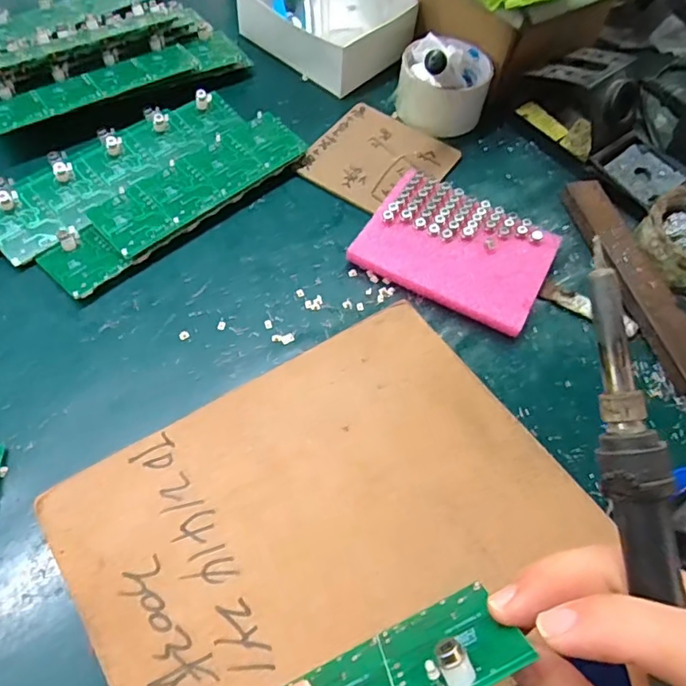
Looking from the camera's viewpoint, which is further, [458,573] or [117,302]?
[117,302]

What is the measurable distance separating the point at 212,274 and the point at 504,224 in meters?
0.233

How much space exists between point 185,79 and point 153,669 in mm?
483

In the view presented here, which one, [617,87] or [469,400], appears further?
[617,87]

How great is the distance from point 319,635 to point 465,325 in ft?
0.758

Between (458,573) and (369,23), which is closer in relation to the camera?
(458,573)

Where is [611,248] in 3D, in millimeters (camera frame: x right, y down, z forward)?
(213, -75, 445)

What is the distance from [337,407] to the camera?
348 mm

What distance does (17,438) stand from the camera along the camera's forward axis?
342 mm

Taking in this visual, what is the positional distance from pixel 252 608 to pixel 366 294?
0.746ft

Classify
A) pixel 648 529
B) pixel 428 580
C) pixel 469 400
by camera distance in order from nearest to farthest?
pixel 648 529 → pixel 428 580 → pixel 469 400

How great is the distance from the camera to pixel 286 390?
35.2cm

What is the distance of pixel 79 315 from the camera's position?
39.4 cm

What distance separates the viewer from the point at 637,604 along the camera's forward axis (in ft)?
0.511

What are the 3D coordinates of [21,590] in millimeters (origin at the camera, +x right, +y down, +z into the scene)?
(-171, 132, 299)

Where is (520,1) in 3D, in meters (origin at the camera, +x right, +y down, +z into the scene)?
(0.144, -0.278, 0.457)

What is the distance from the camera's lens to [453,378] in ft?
1.195

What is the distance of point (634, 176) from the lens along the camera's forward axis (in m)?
0.501

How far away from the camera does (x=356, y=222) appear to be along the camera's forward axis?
45.9 cm

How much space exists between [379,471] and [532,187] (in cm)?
31.8

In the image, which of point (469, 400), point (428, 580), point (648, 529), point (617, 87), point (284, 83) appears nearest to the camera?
point (648, 529)

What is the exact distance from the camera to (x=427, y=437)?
0.339 m

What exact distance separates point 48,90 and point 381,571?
1.552ft
